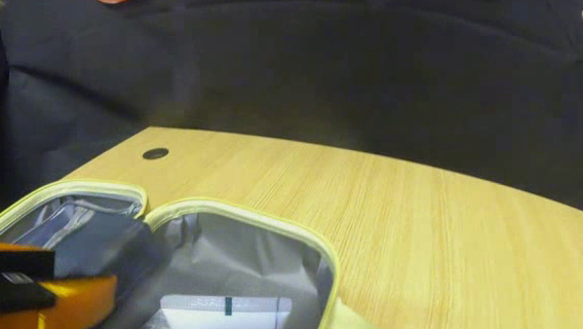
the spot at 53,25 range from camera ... 56.5 centimeters
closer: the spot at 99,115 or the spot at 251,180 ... the spot at 251,180
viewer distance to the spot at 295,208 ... 44.9 centimeters
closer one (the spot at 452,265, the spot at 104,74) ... the spot at 452,265
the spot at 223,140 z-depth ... 64.1 centimeters
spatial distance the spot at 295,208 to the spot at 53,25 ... 71.7 centimeters
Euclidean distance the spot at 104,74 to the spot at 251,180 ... 45.5 centimeters
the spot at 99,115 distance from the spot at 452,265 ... 78.4 centimeters
